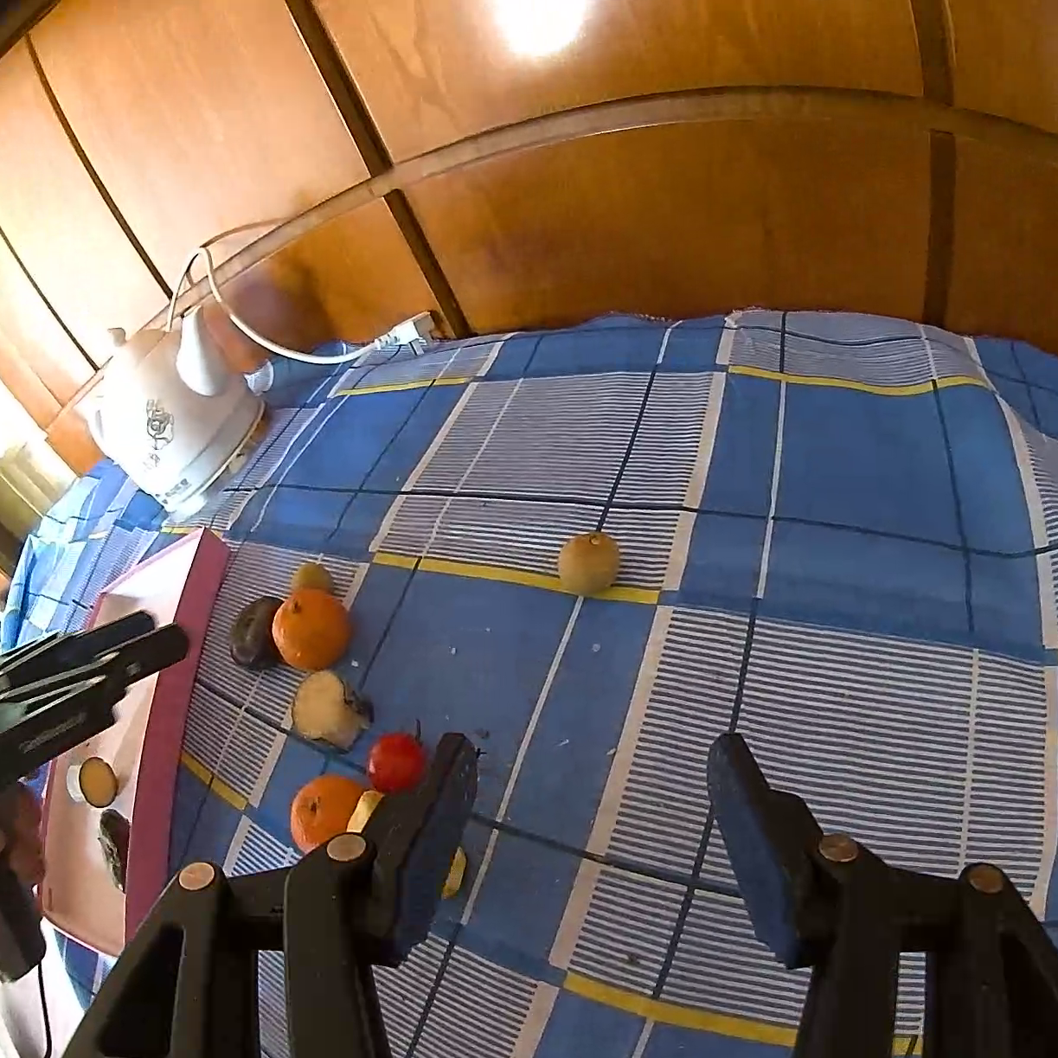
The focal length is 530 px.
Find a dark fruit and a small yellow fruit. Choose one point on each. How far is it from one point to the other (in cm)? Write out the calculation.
Dark fruit: pixel (248, 644), depth ≈ 24.8 cm
Small yellow fruit: pixel (590, 561), depth ≈ 22.3 cm
Difference across the image ≈ 19.2 cm
Depth difference = 24.8 − 22.3 = 2.5 cm
Straight-line distance = √(difference across the image² + depth difference²) = √(19.2² + 2.5²) = 19.4 cm
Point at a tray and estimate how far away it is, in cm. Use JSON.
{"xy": [148, 748], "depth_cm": 21.8}
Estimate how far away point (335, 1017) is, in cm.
4.1
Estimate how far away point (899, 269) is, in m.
0.262
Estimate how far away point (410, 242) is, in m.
0.347
